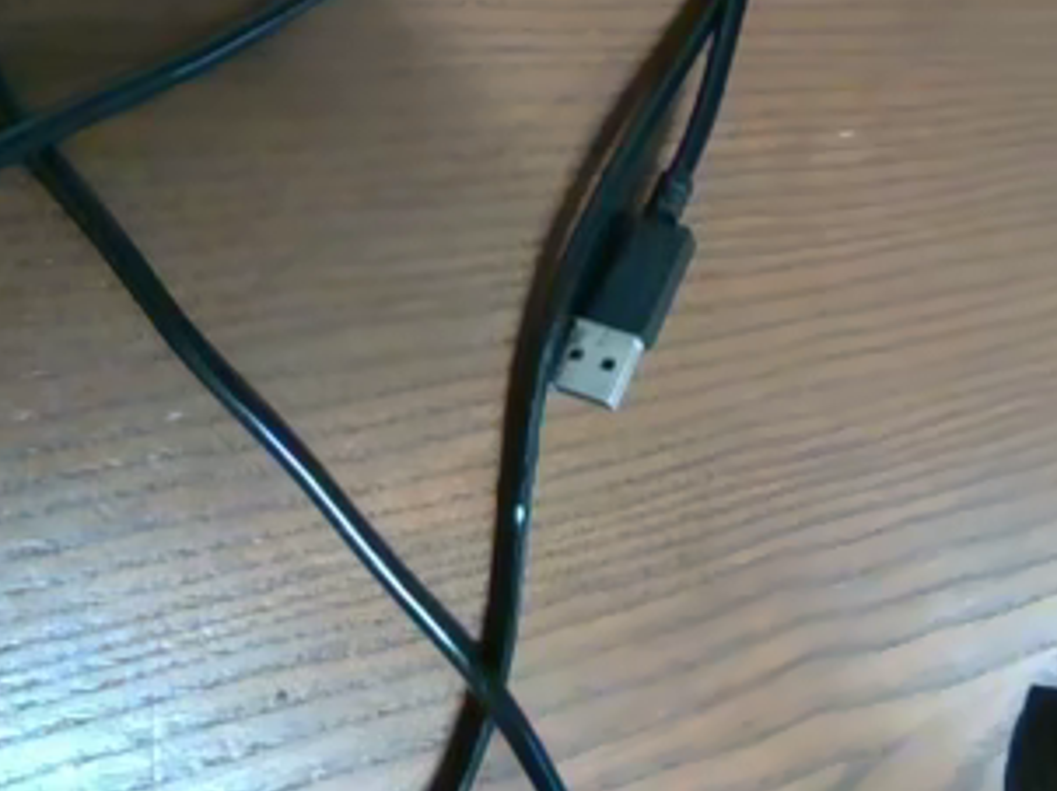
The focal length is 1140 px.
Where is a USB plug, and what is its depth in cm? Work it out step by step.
Position in the image: (624, 309)
Opposite edges: (581, 396), (670, 217)
Apparent span = sqrt((670 - 581)^2 + (396 - 217)^2) = 200 px
Actual span: about 3.4 cm
Depth = focal length * actual span / apparent span = 1140 * 3.4 / 200 = 19.4 cm
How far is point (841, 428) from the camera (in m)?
0.230
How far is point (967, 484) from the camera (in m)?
0.252
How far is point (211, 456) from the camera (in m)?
0.162
